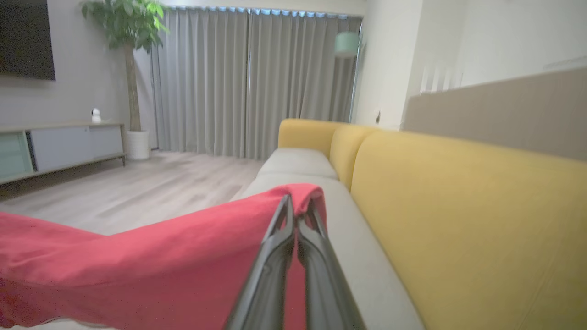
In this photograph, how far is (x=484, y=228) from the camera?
36.8 centimetres

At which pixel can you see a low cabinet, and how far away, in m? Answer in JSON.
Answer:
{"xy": [60, 146], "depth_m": 1.813}

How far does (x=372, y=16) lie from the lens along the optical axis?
99.13 inches

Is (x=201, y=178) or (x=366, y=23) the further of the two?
(x=366, y=23)

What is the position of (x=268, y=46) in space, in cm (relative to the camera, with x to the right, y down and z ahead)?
(-35.6, -192.6, 314.5)

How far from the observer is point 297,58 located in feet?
10.375

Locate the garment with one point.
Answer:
(160,265)

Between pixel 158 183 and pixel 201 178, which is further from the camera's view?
pixel 201 178

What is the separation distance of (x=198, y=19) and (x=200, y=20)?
0.028 m

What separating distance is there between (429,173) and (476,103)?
53.1 cm

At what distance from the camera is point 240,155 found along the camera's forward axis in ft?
11.854

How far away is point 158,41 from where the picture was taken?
2617 mm

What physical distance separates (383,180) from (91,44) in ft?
10.570

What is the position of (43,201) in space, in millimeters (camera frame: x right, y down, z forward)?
(-1802, 136, 1538)

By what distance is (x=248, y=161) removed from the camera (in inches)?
131.90

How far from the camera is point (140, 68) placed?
3068 millimetres

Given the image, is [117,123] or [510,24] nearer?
[510,24]

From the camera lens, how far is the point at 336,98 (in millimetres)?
3280

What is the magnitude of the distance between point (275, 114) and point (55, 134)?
242.6 centimetres
